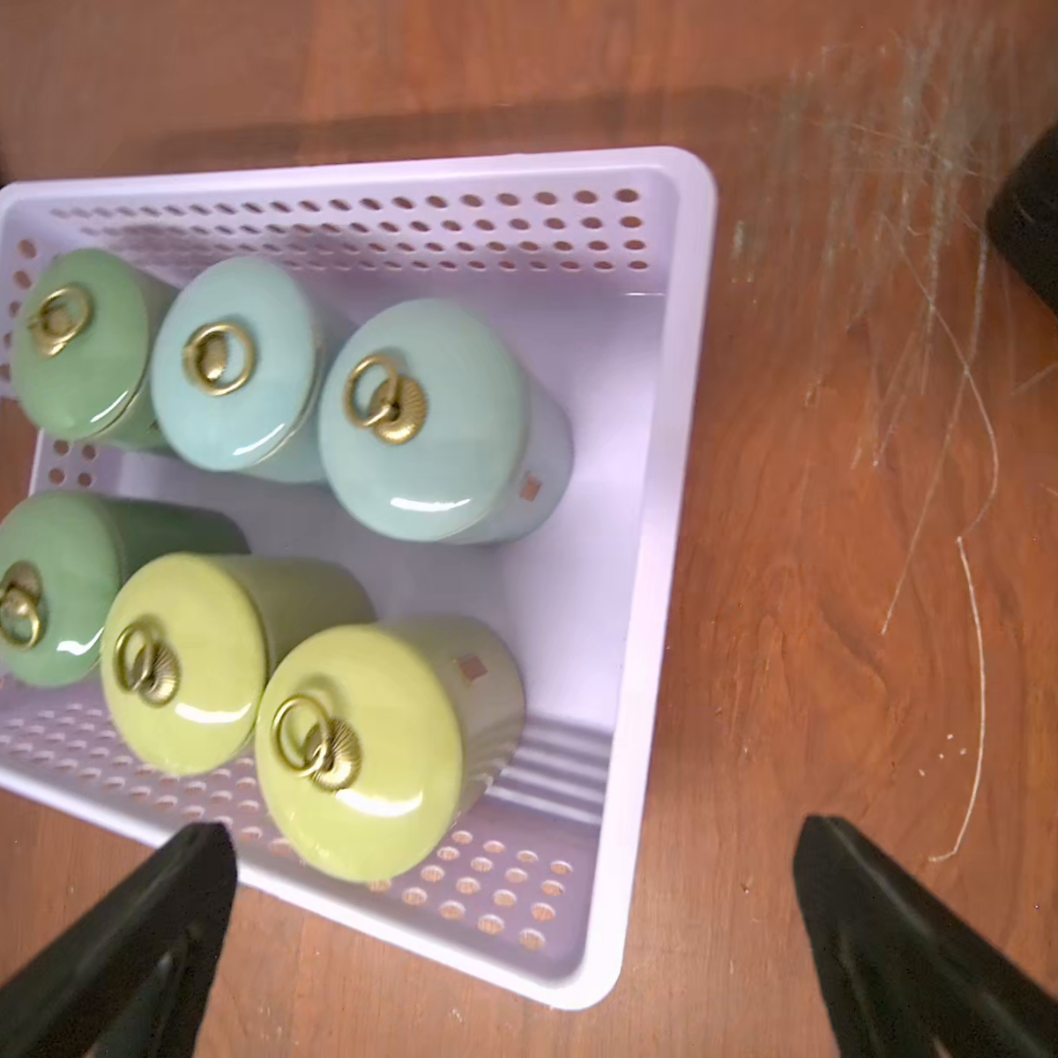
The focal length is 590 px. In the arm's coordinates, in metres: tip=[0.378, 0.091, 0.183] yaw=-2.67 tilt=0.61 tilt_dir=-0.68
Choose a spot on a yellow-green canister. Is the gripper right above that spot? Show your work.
Yellow-green canister: at (207, 619)
Spot straight below the gripper: (628, 682)
Error right in the picture ≈ -0.139 m
Error up in the picture ≈ 0.027 m
Picture right, in the arm's axes = (cos(yaw), sin(yaw)) = (cos(-2.67), sin(-2.67)) = (-0.891, -0.454)
Picture up, in the arm's axes = (-sin(yaw), cos(yaw)) = (0.454, -0.891)
Move = error right · picture right + error up · picture up = -0.139 · (-0.891, -0.454) + 0.027 · (0.454, -0.891) = (0.136, 0.039) m
Goal = tip + move = (0.378, 0.091) + (0.136, 0.039) = (0.514, 0.130) m
Distance to move = √(0.136² + 0.039²) = 0.141 m
Lined up (within 0.02 m)? 0.141 ≥ 0.02, so no
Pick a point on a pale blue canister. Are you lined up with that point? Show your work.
Pale blue canister: at (449, 453)
Spot straight below the gripper: (628, 682)
Error right in the picture ≈ -0.047 m
Error up in the picture ≈ 0.079 m
Picture right, in the arm's axes = (cos(yaw), sin(yaw)) = (cos(-2.67), sin(-2.67)) = (-0.891, -0.454)
Picture up, in the arm's axes = (-sin(yaw), cos(yaw)) = (0.454, -0.891)
Move = error right · picture right + error up · picture up = -0.047 · (-0.891, -0.454) + 0.079 · (0.454, -0.891) = (0.078, -0.049) m
Goal = tip + move = (0.378, 0.091) + (0.078, -0.049) = (0.456, 0.042) m
Distance to move = √(0.078² + (-0.049)²) = 0.092 m
Lined up (within 0.02 m)? 0.092 ≥ 0.02, so no
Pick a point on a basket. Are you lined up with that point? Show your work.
Basket: at (566, 244)
Spot straight below the gripper: (628, 682)
Error right in the picture ≈ -0.020 m
Error up in the picture ≈ 0.168 m
Picture right, in the arm's axes = (cos(yaw), sin(yaw)) = (cos(-2.67), sin(-2.67)) = (-0.891, -0.454)
Picture up, in the arm's axes = (-sin(yaw), cos(yaw)) = (0.454, -0.891)
Move = error right · picture right + error up · picture up = -0.020 · (-0.891, -0.454) + 0.168 · (0.454, -0.891) = (0.094, -0.141) m
Goal = tip + move = (0.378, 0.091) + (0.094, -0.141) = (0.472, -0.050) m
Distance to move = √(0.094² + (-0.141)²) = 0.169 m
Lined up (within 0.02 m)? 0.169 ≥ 0.02, so no
